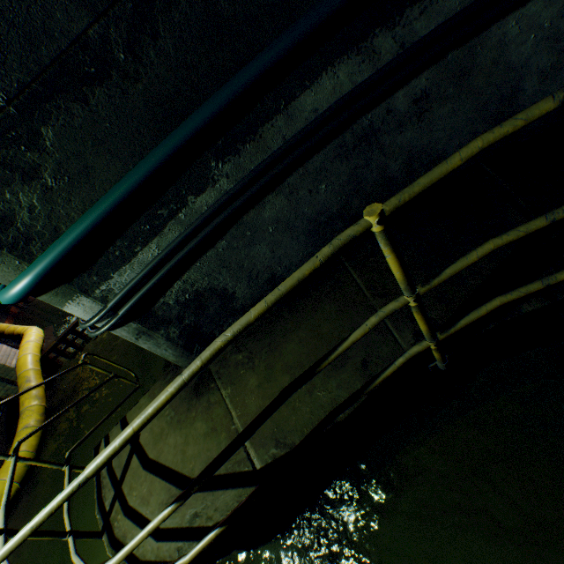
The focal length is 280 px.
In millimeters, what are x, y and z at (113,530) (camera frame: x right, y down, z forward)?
(-1391, 2052, 2324)

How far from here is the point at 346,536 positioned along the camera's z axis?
2273mm

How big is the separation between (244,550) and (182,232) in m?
2.67

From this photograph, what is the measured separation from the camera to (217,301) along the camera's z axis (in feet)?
8.49

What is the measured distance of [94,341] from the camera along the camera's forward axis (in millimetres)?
7219

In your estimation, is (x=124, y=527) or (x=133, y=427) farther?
(x=124, y=527)

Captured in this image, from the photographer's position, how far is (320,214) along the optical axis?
2564 mm

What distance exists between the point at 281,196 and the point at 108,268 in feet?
4.66

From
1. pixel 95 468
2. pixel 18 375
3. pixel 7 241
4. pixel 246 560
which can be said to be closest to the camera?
pixel 95 468

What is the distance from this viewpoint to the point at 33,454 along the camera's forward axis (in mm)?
4977

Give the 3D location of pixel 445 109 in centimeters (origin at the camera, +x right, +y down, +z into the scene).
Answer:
(127, -134, 219)

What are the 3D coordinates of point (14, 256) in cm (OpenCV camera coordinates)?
(-164, -16, 173)

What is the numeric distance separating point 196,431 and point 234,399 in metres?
0.44

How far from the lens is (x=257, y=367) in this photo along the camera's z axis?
2.50m

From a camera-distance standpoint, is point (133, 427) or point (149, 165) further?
point (149, 165)

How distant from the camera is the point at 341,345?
1321mm

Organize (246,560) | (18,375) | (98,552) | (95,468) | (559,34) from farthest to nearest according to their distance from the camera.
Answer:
(18,375), (98,552), (246,560), (559,34), (95,468)

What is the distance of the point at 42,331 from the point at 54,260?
7722 mm

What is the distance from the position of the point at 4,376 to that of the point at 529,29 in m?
9.73

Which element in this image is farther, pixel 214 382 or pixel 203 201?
pixel 214 382

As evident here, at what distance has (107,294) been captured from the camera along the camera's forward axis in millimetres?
2111

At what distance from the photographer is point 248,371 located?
254cm

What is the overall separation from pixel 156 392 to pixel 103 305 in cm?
141
